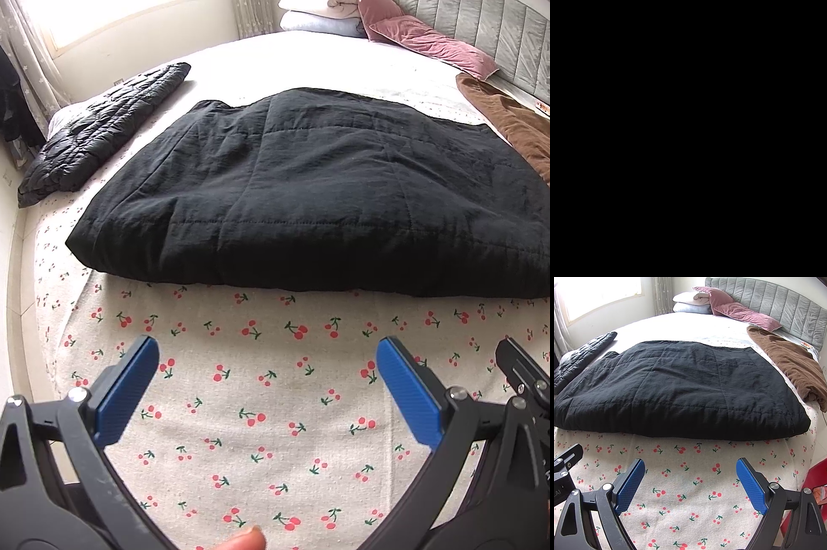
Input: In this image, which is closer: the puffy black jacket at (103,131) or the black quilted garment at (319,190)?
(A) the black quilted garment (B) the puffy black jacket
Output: A
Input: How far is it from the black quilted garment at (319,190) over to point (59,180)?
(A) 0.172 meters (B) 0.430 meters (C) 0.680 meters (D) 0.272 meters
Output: B
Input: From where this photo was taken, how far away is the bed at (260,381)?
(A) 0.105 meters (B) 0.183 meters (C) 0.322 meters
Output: B
